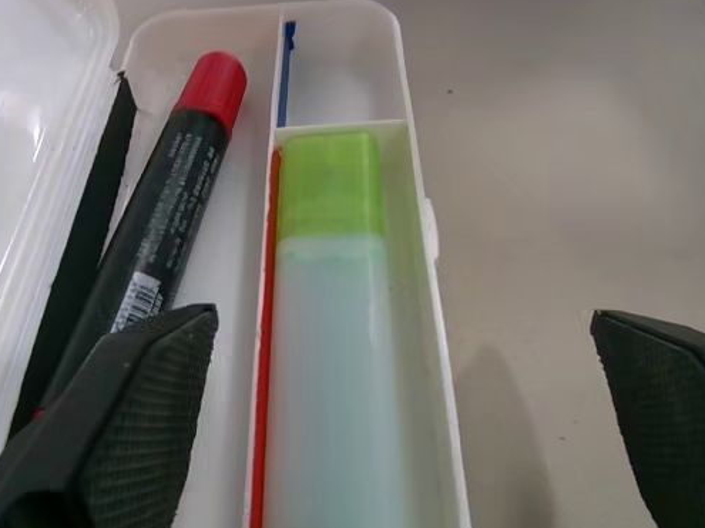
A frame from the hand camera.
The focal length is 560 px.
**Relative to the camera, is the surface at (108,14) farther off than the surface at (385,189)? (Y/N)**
Y

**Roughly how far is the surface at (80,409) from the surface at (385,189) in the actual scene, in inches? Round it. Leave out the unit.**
4

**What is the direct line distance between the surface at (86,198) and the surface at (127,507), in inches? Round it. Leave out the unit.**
4

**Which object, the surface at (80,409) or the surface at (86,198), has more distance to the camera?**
surface at (86,198)

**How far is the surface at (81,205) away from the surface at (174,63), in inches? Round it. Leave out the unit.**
3

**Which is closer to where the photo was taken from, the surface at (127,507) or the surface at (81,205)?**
surface at (127,507)

